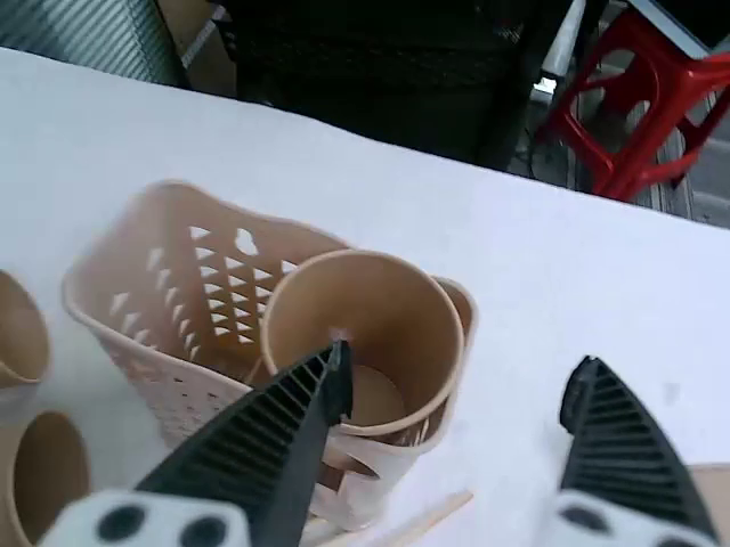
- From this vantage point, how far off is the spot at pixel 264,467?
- 8.8 centimeters.
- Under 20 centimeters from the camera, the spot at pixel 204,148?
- No.
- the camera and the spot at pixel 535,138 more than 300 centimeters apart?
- No.
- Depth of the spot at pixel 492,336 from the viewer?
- 37.3 centimeters.
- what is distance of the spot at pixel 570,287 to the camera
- 39.9 centimeters.
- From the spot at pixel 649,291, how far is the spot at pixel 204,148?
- 37.8 centimeters.
